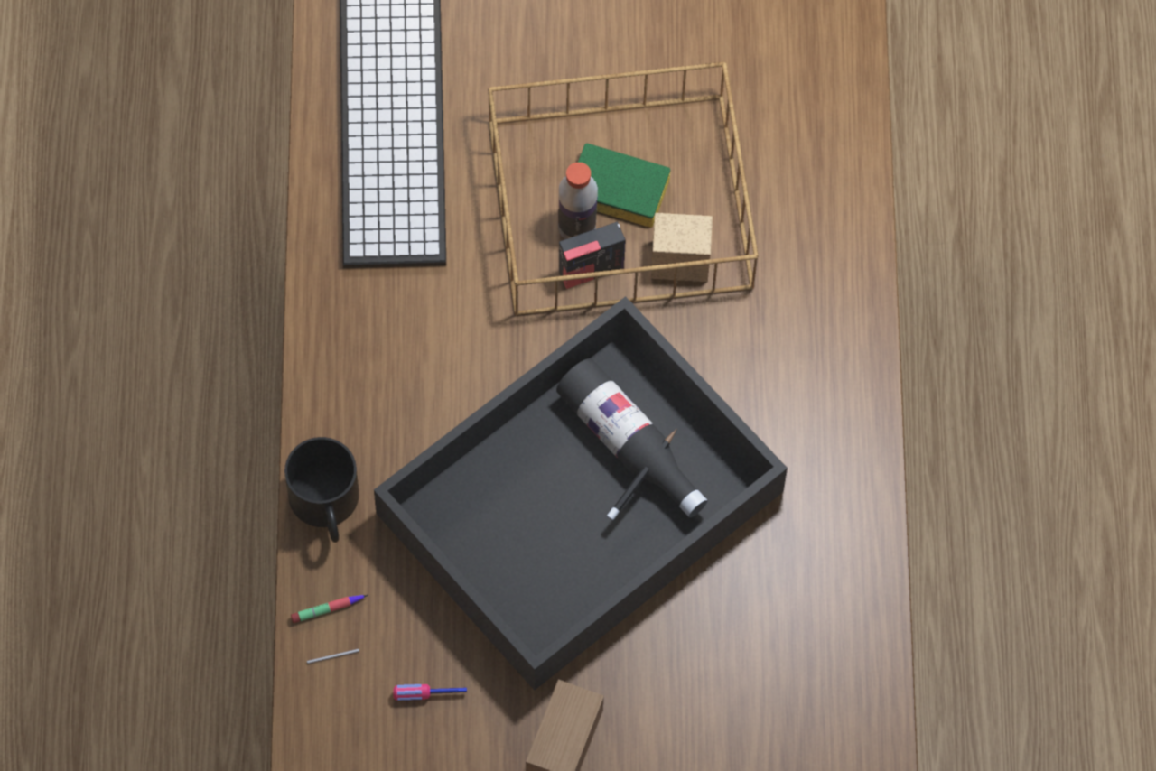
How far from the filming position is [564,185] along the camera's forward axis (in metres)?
4.794

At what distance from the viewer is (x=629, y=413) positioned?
4734mm

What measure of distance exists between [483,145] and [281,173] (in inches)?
36.60

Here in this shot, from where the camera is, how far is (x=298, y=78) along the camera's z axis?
4987 mm

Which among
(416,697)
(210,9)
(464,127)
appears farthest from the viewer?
(210,9)

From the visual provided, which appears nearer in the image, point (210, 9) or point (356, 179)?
point (356, 179)

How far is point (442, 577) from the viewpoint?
467.1 centimetres

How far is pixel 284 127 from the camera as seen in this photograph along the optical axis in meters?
5.853

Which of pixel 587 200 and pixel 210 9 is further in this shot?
pixel 210 9

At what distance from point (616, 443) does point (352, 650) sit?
16.04 inches

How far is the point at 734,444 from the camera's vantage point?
15.623 ft

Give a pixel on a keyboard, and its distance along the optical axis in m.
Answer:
(392, 134), 4.940 m

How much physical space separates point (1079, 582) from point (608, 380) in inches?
43.21

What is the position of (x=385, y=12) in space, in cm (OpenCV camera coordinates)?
(-24.9, -48.1, 500.9)

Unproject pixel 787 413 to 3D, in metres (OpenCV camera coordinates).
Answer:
(0.258, 0.034, 4.804)

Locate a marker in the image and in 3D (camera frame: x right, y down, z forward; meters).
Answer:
(325,608), at (-0.304, 0.268, 4.679)

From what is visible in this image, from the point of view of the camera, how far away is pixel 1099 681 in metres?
5.508

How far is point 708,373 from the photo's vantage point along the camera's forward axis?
4.824 metres

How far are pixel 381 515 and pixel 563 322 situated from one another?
1.137 ft
